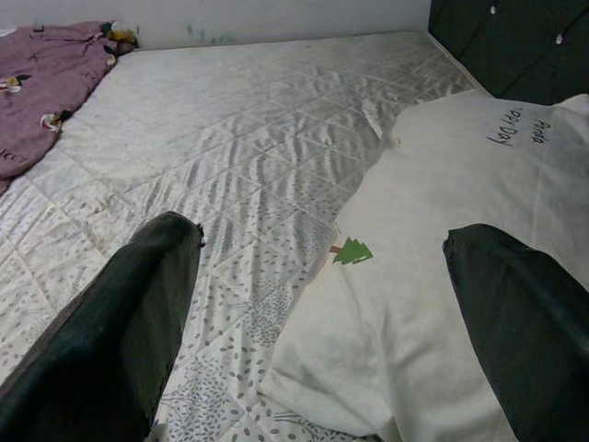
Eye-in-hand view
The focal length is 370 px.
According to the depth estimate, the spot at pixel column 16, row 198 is 28.6 in from the camera.
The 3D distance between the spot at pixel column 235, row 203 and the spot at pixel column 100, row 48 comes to 36.8 in.
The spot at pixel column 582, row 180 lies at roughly 17.0 in from the camera.
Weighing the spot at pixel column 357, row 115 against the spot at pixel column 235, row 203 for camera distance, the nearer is the spot at pixel column 235, row 203.
